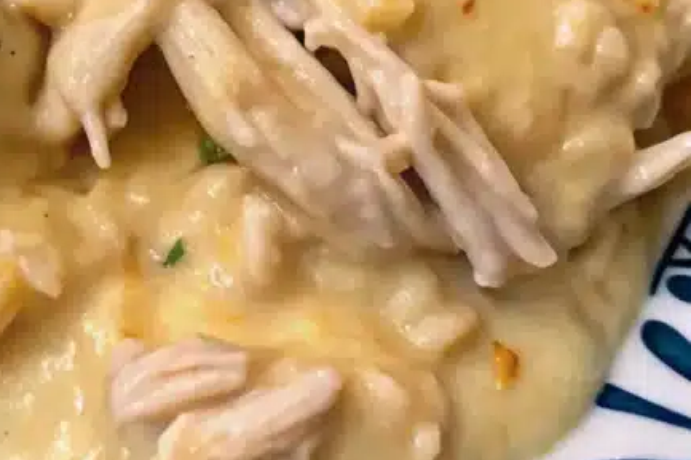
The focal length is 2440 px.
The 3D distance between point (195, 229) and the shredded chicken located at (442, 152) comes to 3.2 cm.
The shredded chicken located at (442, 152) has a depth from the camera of 29.4 cm.
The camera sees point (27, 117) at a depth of 30.2 cm.
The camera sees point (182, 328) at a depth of 29.3 cm.
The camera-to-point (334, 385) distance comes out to 28.1 cm.
